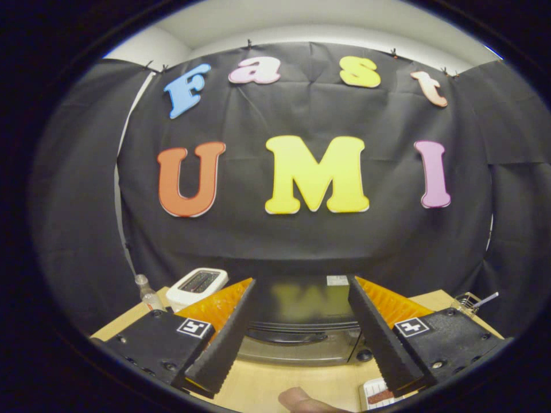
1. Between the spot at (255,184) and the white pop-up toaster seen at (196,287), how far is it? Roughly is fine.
40 centimeters
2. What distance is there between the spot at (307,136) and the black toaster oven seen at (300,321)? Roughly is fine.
60 centimeters
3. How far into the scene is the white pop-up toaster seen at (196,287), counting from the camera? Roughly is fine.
41 centimeters
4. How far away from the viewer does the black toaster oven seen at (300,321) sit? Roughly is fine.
23 centimeters
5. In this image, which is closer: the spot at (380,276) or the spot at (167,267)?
the spot at (380,276)
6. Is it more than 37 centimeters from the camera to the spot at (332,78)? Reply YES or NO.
YES
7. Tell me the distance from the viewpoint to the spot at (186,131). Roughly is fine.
63 centimeters
